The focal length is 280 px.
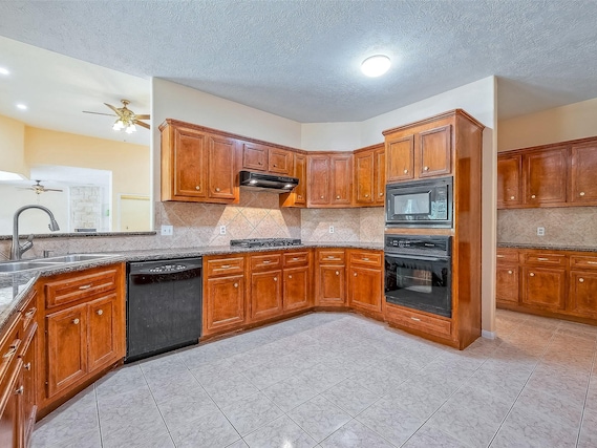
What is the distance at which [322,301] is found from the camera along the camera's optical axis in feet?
12.3

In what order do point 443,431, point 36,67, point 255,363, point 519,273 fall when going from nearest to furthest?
1. point 443,431
2. point 255,363
3. point 36,67
4. point 519,273

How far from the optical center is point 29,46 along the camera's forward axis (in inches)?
108

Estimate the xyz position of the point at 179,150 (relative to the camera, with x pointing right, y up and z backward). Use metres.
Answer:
(-1.27, 0.79, -3.03)

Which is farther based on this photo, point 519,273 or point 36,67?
point 519,273

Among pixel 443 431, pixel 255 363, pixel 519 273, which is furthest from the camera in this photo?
pixel 519 273

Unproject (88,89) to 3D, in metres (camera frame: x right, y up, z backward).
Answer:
(-2.70, 1.73, -3.64)

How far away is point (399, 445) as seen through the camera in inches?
60.5

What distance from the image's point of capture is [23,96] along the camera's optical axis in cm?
379

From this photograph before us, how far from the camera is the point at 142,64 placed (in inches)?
112

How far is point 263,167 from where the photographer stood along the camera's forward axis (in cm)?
370

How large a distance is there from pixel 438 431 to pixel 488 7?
2888mm

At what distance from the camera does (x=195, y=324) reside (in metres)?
2.74

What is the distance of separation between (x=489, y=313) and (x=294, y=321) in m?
2.16

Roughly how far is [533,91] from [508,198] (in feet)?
4.58

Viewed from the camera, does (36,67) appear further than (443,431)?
Yes

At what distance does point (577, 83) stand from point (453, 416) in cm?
376

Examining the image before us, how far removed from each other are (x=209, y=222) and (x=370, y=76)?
8.14ft

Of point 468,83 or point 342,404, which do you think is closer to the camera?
point 342,404

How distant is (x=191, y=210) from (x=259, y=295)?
4.29 ft

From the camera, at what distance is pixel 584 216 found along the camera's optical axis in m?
3.64

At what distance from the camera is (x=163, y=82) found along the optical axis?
124 inches

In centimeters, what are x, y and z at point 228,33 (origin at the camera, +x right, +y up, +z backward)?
(-59, 160, -237)
